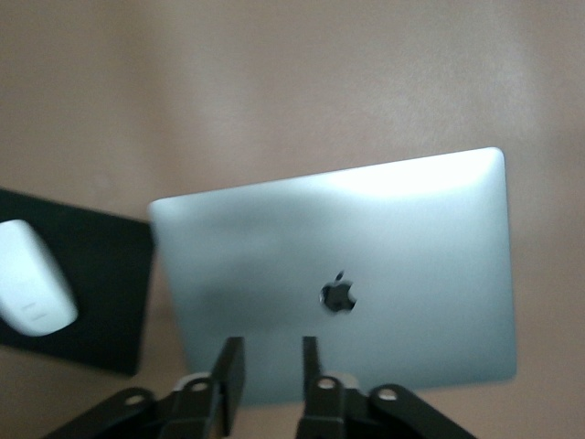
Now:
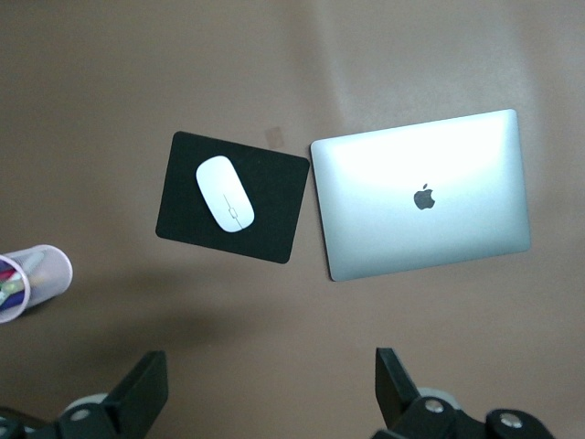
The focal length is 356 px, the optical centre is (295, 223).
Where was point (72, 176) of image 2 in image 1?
out of view
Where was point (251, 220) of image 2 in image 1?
[73, 318]
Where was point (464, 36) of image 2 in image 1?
[417, 14]
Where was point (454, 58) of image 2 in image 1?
[397, 56]
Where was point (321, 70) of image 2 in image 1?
[167, 79]
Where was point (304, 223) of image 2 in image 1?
[155, 322]
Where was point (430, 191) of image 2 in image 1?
[347, 285]
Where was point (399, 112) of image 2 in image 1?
[300, 149]
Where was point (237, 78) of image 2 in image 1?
[32, 91]
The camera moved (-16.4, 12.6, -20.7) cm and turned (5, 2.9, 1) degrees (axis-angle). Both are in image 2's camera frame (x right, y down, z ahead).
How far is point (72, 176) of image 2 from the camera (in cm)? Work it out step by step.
Same point in image 1: out of view, so can't triangulate
Estimated depth ≈ 52.7 cm
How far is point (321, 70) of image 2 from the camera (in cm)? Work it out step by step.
Same point in image 1: (167, 79)
Lens distortion: small
Without the rotation = (167, 79) rotated by (-5, -2.9, -1) degrees = (148, 114)
Parallax in x = 148 - 321 = -173 px
Pixels from centre = 148 - 295 = -147 px
Depth = (focal length × move right - pixels from centre × move ahead) / parallax = (356 × (-16.4) - (-147) × (-20.7)) / (-173) = (-5838.4 - 3042.9) / (-173) = -8881.3 / (-173) = 51.3 cm
